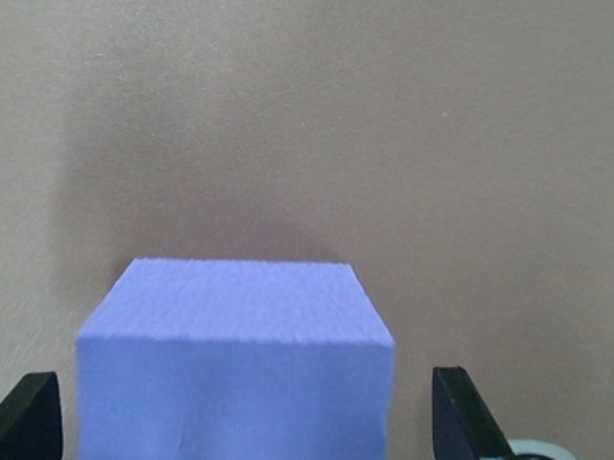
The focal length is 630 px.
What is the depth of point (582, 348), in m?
0.187
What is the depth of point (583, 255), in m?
0.185
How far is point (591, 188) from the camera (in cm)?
18.3
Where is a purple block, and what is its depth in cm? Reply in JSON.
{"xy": [235, 380], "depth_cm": 11.9}
